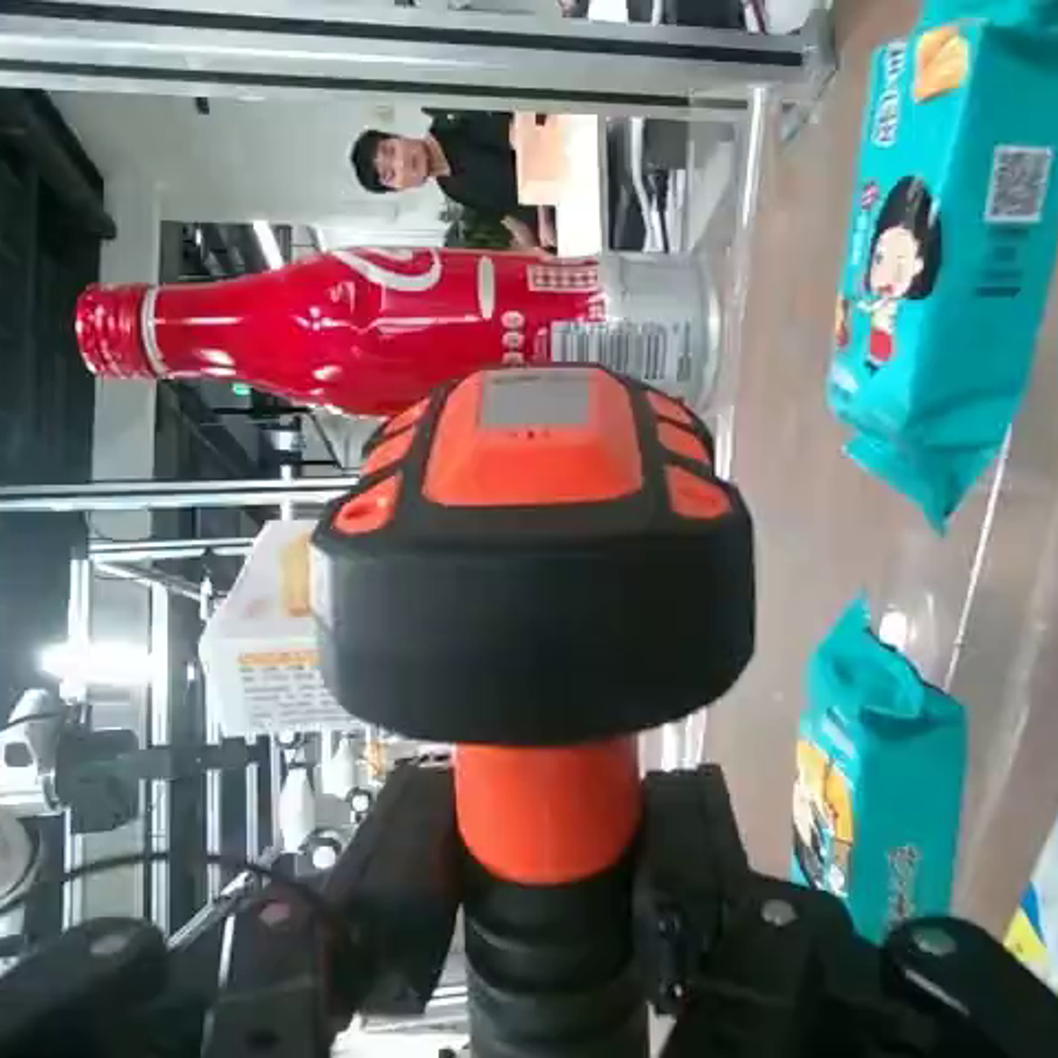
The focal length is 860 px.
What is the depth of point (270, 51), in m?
0.47
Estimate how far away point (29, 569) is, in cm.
453.0
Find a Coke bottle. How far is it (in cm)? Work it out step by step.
Position in the image: (353, 331)
Opposite edges: (78, 331), (717, 331)
Apparent size = 717 - 78 = 639 px
True size ≈ 18.6 cm
Distance from the camera = focal length × true size / apparent size = 860 × 18.6 / 639 = 25.0 cm
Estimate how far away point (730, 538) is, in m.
0.09
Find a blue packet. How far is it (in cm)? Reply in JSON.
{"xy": [981, 100], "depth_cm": 17.2}
